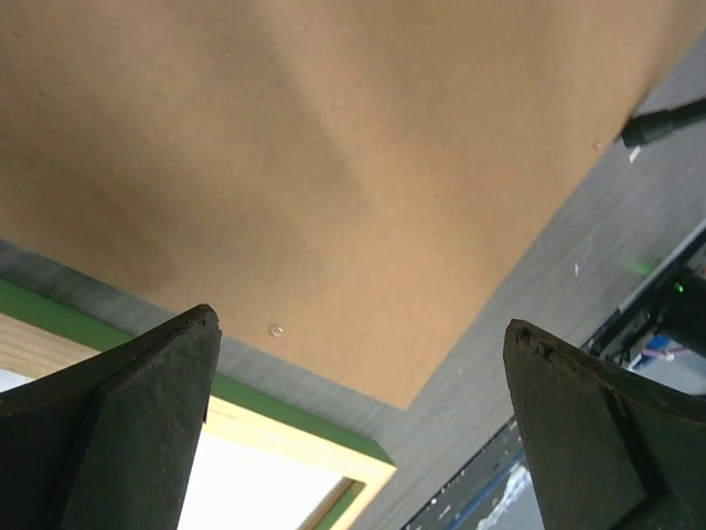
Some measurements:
Q1. Distance between the board at (363, 331) and point (153, 438) please
A1. Roughly 13.4 cm

Q2. Give me the depth of the board at (363, 331).
A2. Roughly 22.9 cm

Q3. Point (244, 412) closer than 30 cm to the lens? (yes/no)
A3. Yes

Q4. What distance is point (153, 438) from the camera at?
A4. Roughly 10.5 cm

Q5. Judging from the image, how far is point (244, 412) from point (445, 80)?
A5. Roughly 15.5 cm

Q6. what depth is point (445, 80) at
A6. Roughly 18.9 cm

Q7. Estimate the camera's range to point (337, 244).
A7. Roughly 19.7 cm

